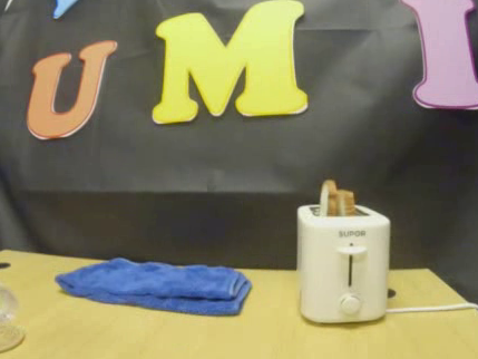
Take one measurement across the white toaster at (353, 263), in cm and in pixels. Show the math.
True size ≈ 12.3 cm
Edge pixels: (298, 263), (388, 263)
Apparent size = 388 − 298 = 90 px
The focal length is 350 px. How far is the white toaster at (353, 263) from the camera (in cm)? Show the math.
Depth = focal length × true size / apparent size = 350 × 12.3 / 90 = 47.8 cm
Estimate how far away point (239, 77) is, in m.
0.680
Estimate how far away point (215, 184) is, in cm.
70.8
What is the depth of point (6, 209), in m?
0.834
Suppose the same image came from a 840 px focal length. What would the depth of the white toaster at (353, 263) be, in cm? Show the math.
Depth = focal length × true size / apparent size = 840 × 12.3 / 90 = 114.8 cm
